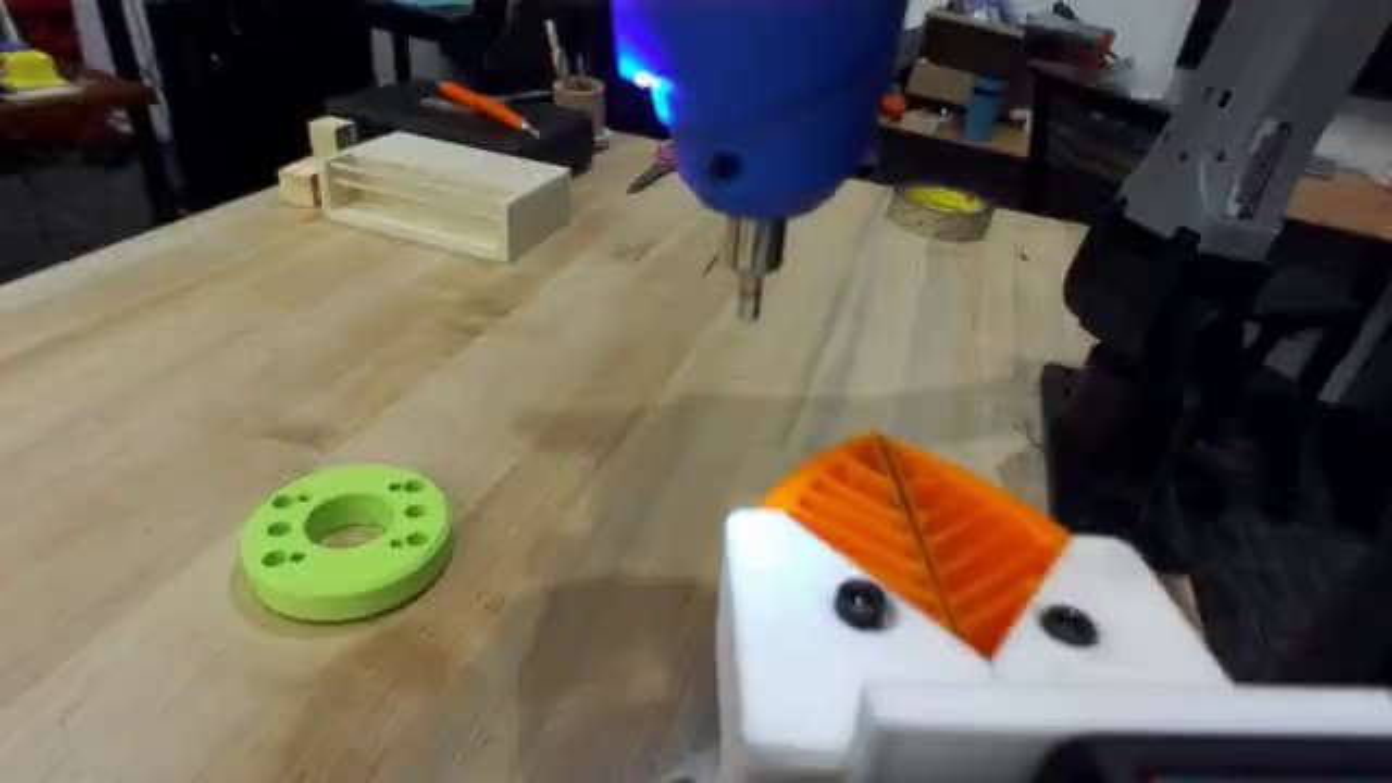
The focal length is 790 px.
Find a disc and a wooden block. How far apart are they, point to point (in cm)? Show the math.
Disc: at (344, 536), depth ≈ 37.4 cm
Wooden block: at (446, 192), depth ≈ 66.4 cm
Difference in the image plane ≈ 24.1 cm
Depth difference = 66.4 - 37.4 = 29.0 cm
Total distance = sqrt(difference in the image plane^2 + depth difference^2) = sqrt(24.1^2 + 29.0^2) = 37.7 cm
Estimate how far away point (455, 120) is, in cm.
78.6
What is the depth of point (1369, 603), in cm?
23.6
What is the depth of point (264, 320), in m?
0.54
